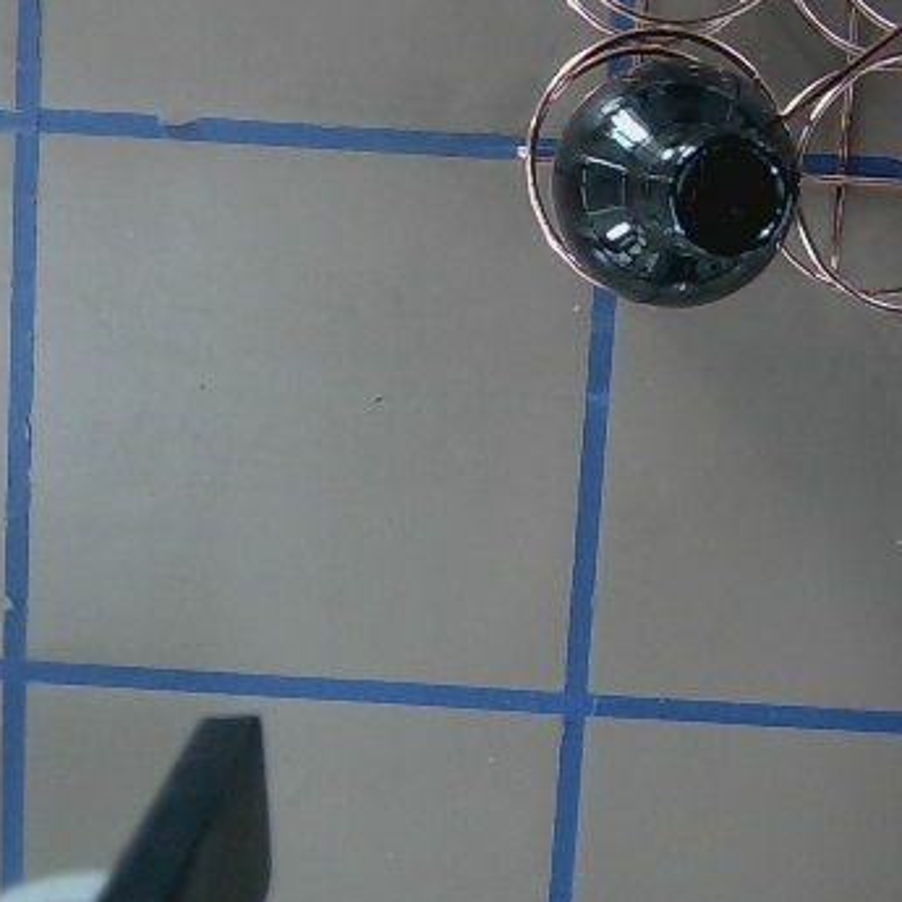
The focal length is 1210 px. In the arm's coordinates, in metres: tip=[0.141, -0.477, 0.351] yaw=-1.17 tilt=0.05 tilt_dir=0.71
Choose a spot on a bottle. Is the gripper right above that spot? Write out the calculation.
Bottle: at (673, 158)
Spot straight below the gripper: (579, 383)
Error right in the image ~ 0.016 m
Error up in the image ~ 0.081 m
Image right, in the arm's axes = (cos(yaw), sin(yaw)) = (cos(-1.17), sin(-1.17)) = (0.390, -0.921)
Image up, in the arm's axes = (-sin(yaw), cos(yaw)) = (0.921, 0.390)
Move = error right * image right + error up * image up = 0.016 * (0.390, -0.921) + 0.081 * (0.921, 0.390) = (0.081, 0.017) m
Goal = tip + move = (0.141, -0.477) + (0.081, 0.017) = (0.222, -0.460) m
Length of the move = sqrt(0.081**2 + 0.017**2) = 0.083 m
Lined up (within 0.02 m)? 0.083 >= 0.02, so no
